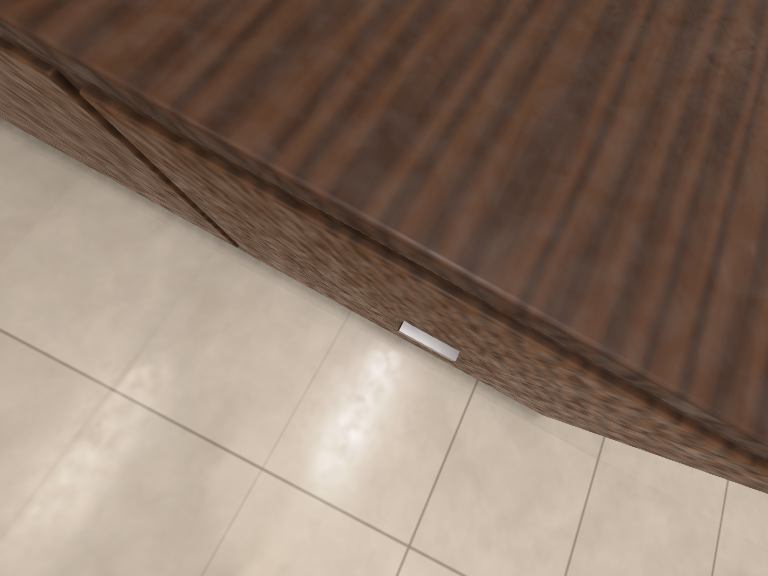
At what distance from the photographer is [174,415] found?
1.002m

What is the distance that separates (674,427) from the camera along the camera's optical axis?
41.1cm

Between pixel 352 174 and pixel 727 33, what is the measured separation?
2.036 feet

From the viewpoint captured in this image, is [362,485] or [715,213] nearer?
[715,213]

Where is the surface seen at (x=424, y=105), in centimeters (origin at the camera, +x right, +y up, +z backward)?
(4.6, 20.8, -32.1)

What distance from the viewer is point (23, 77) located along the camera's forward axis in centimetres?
43.0

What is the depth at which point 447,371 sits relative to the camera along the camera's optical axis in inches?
45.82

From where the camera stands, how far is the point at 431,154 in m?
0.309

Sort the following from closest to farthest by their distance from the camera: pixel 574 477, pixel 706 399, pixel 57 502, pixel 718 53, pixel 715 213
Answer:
pixel 706 399
pixel 715 213
pixel 718 53
pixel 57 502
pixel 574 477

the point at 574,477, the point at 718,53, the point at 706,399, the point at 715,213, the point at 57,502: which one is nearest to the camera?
the point at 706,399

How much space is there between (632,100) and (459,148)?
26.0cm

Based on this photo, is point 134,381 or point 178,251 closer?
point 134,381

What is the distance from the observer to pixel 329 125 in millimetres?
299

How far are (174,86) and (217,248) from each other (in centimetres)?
97.2

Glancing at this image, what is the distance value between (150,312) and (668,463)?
7.255 feet

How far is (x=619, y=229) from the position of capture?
32.3 cm

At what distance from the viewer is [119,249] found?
3.570ft

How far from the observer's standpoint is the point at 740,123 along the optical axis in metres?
0.385

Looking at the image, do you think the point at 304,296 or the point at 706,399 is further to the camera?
the point at 304,296

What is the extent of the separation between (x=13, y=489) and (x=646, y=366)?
66.10 inches

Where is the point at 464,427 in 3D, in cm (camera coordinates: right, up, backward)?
(32.3, -55.9, -112.8)

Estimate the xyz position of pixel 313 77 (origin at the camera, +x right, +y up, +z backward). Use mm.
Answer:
(-77, 231, -308)

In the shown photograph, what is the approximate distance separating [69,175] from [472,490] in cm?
201.0
